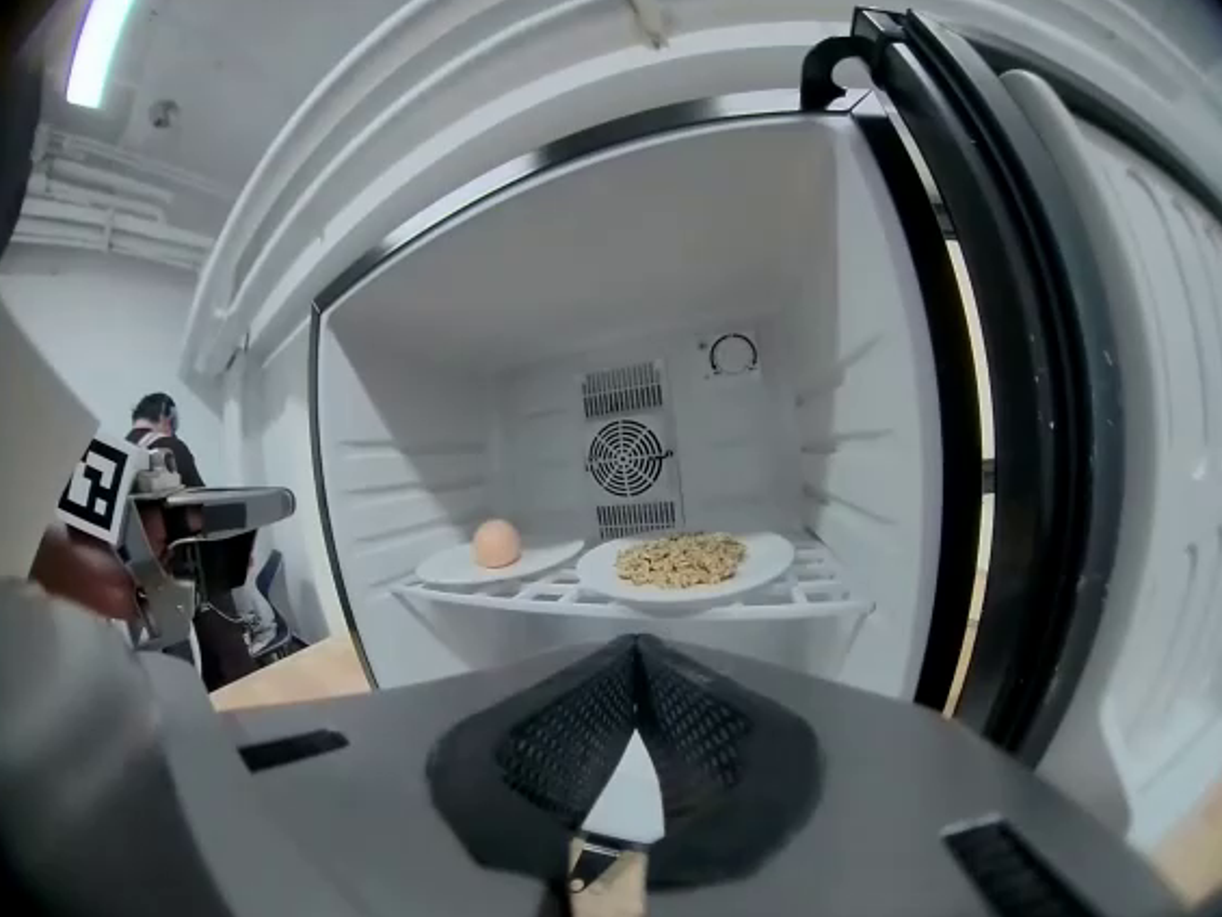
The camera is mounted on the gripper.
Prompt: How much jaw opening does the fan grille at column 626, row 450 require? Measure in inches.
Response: Approximately 3.2 in.

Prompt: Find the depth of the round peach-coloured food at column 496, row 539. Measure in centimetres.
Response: Approximately 26.2 cm.

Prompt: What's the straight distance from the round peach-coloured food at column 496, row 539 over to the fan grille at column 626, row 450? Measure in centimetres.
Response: Approximately 15.6 cm.

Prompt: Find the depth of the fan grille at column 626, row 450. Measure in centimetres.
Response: Approximately 34.1 cm.

